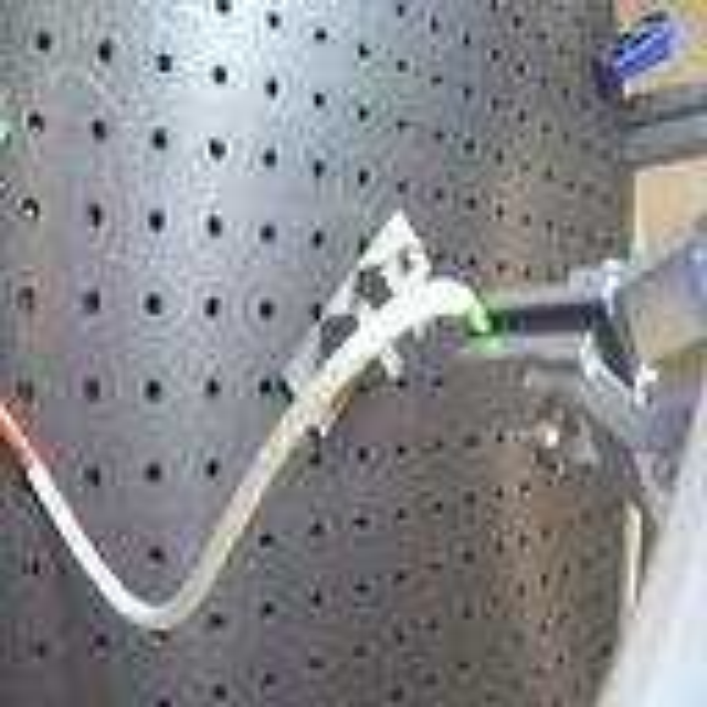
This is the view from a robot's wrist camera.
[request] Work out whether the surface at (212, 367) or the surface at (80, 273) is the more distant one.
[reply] surface at (212, 367)
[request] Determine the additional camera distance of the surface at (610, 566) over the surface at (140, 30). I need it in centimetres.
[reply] 20.3
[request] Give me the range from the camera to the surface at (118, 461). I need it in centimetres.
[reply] 20.4
